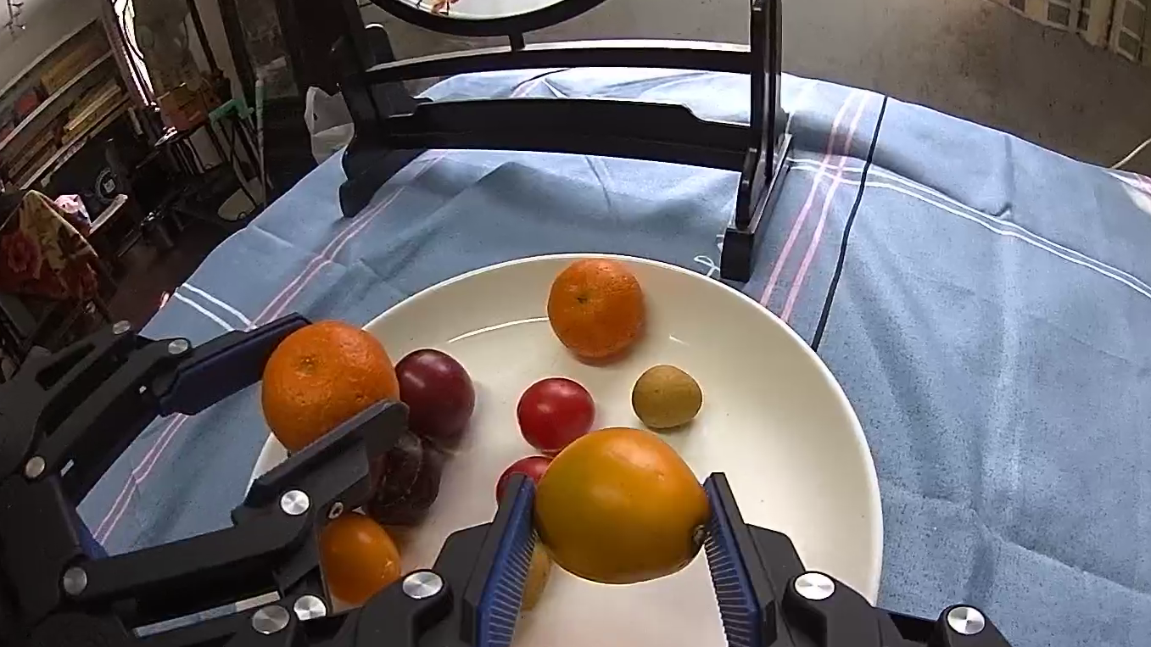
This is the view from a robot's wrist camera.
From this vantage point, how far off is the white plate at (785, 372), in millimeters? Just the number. 203
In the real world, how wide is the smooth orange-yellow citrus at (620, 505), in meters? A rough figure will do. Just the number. 0.04
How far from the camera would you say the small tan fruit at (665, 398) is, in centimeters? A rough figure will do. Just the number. 21
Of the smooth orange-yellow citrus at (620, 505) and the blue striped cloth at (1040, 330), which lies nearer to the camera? smooth orange-yellow citrus
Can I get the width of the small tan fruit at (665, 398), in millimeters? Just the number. 29
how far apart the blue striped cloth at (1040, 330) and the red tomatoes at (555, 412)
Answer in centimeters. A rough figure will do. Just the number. 27
